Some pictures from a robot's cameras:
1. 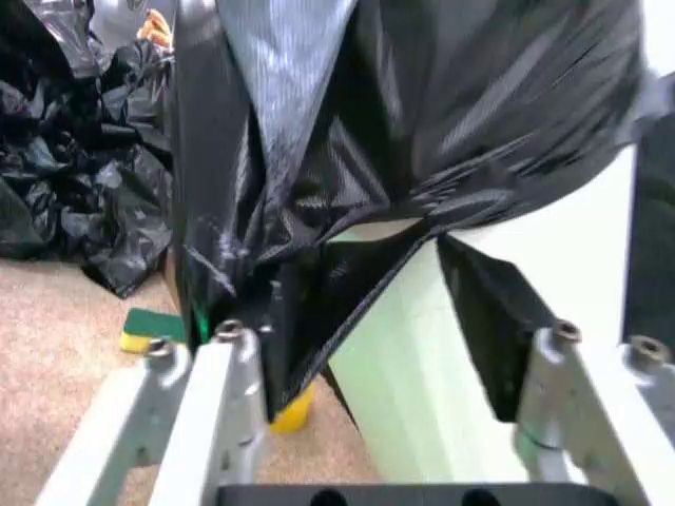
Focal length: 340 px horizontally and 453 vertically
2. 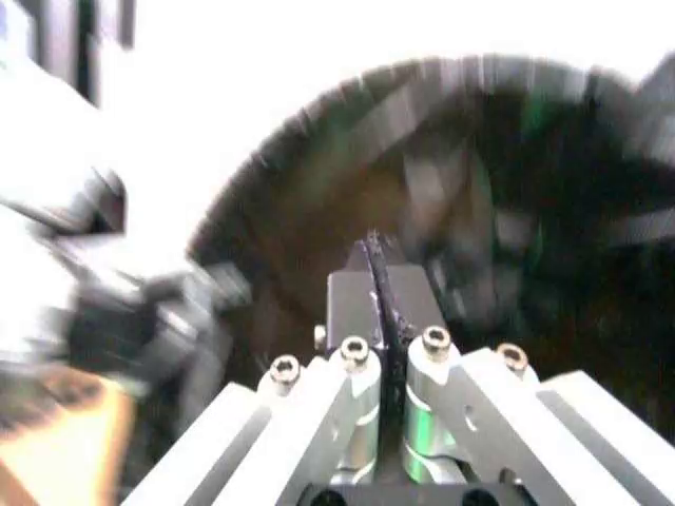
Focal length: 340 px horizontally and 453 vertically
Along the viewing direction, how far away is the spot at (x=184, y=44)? 0.594m
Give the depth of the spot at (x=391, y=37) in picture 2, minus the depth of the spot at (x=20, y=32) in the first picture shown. -0.147m
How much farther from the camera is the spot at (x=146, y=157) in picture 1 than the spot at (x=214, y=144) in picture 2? 0.211m
